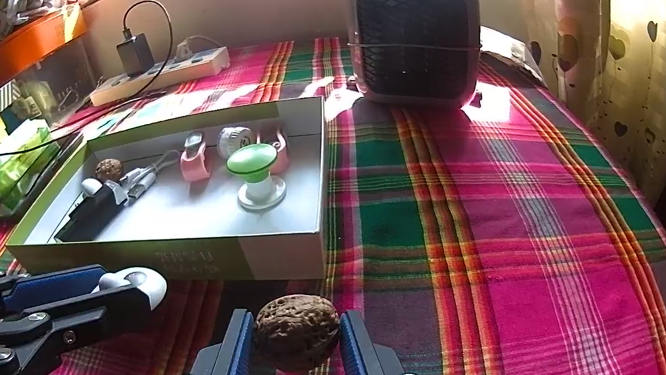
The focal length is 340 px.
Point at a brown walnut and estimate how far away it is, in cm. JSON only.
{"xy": [297, 338], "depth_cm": 10.8}
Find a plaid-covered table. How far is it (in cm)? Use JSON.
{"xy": [540, 251], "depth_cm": 15.7}
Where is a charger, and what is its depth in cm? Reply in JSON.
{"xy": [133, 55], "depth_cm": 44.3}
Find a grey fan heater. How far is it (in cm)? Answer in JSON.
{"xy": [415, 34], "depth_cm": 22.5}
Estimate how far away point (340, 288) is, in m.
0.168
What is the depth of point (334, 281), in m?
0.171
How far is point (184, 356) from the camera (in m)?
0.155
